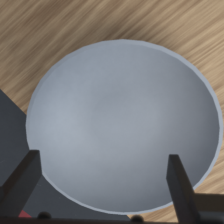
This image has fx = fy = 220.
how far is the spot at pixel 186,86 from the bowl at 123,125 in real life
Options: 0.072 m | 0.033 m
0.072 m
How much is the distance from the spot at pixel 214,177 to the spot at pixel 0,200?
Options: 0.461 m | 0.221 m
0.221 m
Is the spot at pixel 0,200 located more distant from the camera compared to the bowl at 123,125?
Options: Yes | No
No
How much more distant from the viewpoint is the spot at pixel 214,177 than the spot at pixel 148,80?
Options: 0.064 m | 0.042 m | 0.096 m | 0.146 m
0.042 m
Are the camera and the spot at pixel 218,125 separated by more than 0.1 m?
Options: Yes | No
Yes
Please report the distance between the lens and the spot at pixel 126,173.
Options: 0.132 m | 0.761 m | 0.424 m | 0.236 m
0.236 m
